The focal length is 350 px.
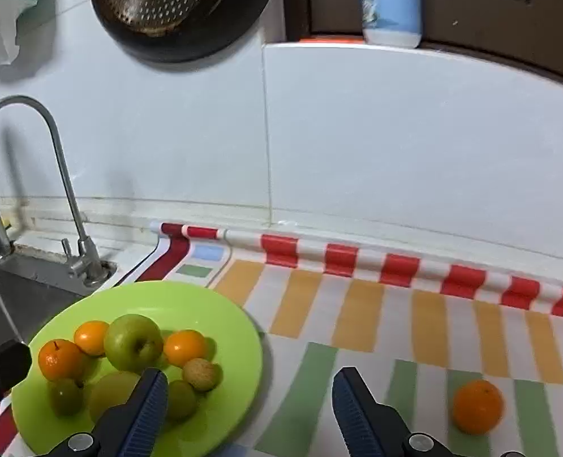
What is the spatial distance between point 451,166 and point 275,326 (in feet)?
0.771

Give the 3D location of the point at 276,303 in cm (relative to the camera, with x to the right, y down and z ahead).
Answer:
(-0.5, 7.5, 34.4)

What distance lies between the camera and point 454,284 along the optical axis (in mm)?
343

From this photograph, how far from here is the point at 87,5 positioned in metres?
0.336

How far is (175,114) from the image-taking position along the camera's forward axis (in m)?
0.383

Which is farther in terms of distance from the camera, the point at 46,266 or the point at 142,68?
the point at 46,266

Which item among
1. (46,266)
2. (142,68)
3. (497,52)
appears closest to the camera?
(497,52)

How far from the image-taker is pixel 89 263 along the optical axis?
39.3cm

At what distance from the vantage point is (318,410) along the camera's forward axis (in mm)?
229

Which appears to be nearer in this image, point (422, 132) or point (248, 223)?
point (422, 132)

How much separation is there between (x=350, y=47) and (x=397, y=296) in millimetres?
255

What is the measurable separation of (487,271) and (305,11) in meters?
0.348

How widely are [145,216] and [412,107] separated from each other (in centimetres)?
35.6

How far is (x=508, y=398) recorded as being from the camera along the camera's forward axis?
222 mm

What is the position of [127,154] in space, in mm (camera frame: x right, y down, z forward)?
(-201, -105, 427)

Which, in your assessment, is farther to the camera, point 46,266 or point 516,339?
point 46,266

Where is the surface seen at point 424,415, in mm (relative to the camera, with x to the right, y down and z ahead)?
(111, 135, 219)

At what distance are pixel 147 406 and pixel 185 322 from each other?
0.226 meters

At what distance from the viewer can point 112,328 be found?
0.240 m

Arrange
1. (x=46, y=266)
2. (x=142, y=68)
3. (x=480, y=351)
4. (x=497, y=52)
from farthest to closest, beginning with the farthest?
(x=46, y=266)
(x=142, y=68)
(x=497, y=52)
(x=480, y=351)

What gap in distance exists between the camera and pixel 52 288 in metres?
0.402

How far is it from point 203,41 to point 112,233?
310 millimetres

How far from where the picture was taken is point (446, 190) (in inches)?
12.97
